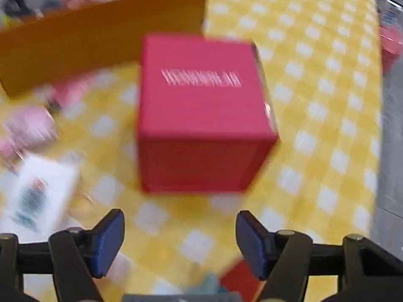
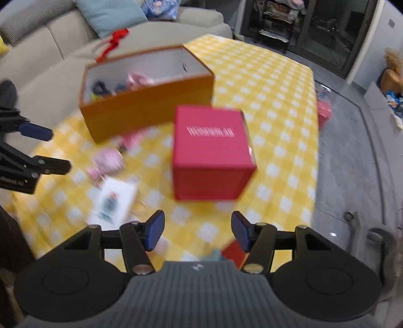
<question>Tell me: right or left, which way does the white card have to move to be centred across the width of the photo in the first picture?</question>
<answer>right</answer>
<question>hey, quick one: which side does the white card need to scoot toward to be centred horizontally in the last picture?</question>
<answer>right</answer>
